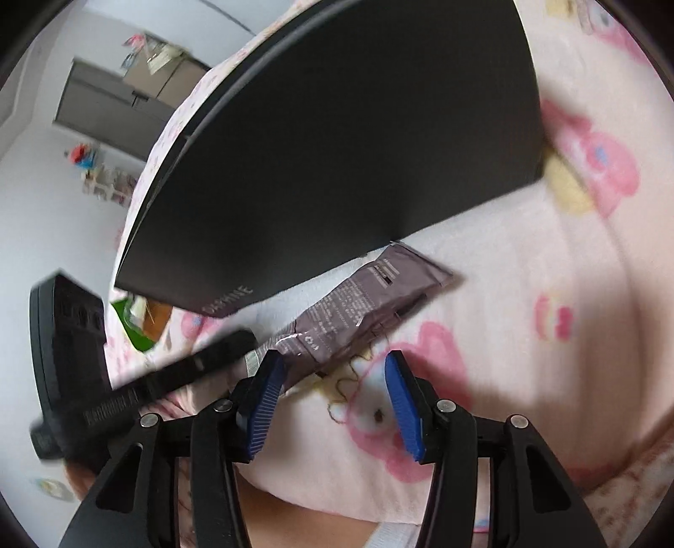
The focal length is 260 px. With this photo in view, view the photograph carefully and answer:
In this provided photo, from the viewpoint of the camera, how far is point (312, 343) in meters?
0.139

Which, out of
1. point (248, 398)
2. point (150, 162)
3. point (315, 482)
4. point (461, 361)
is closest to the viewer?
point (248, 398)

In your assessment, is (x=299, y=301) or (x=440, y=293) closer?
(x=440, y=293)

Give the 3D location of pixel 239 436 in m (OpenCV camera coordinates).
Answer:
(-0.031, 0.048, 0.071)

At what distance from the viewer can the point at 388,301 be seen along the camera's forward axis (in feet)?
0.407

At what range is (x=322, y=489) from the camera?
0.132 m

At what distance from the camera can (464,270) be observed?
0.122m

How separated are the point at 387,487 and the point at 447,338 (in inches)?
3.58

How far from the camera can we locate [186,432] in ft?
0.226

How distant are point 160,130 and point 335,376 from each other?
293.8 centimetres

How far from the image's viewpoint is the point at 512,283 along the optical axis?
105 millimetres

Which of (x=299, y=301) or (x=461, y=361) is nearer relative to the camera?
(x=461, y=361)

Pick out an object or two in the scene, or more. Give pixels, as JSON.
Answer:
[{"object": "box", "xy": [337, 148]}, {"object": "tube", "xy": [362, 311]}]

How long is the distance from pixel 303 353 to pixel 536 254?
0.134 meters

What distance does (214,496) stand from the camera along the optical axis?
4.3 cm

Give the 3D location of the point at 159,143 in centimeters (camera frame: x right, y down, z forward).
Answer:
(-83.7, -69.7, 89.5)

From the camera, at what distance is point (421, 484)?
10.4 centimetres

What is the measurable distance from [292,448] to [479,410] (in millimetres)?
120
